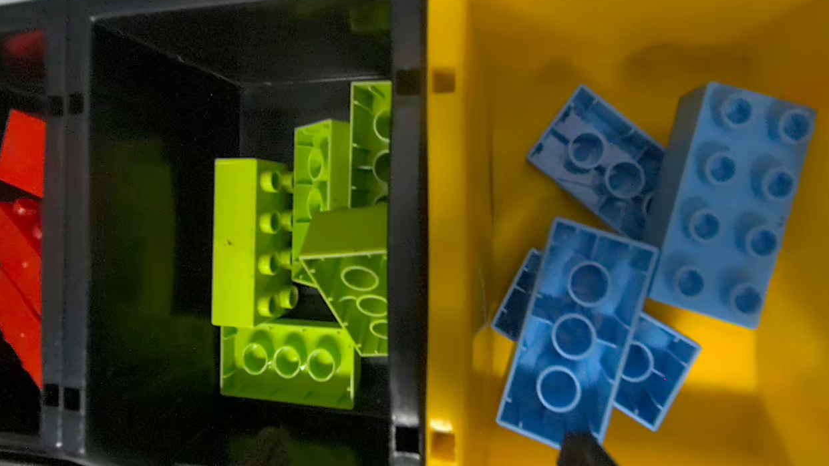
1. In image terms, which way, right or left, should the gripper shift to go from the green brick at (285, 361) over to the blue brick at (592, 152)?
Right.
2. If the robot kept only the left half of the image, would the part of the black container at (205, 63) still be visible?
Yes.
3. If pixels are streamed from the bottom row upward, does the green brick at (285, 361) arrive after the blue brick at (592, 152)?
No.
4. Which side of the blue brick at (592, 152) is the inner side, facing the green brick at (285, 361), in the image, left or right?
Left.
